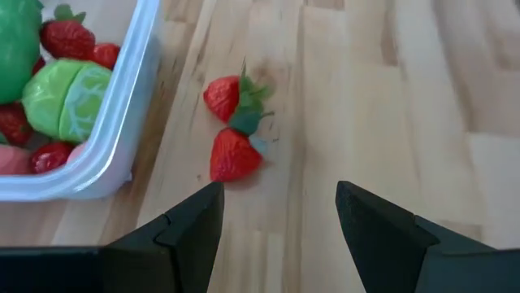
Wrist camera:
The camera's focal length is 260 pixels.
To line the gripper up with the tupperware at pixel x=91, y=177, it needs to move 0.076 meters to the left.
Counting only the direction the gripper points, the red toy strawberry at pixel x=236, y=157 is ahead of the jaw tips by 0.044 meters.
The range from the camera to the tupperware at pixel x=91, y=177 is 0.101 meters.
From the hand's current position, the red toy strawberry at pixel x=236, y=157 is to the left.
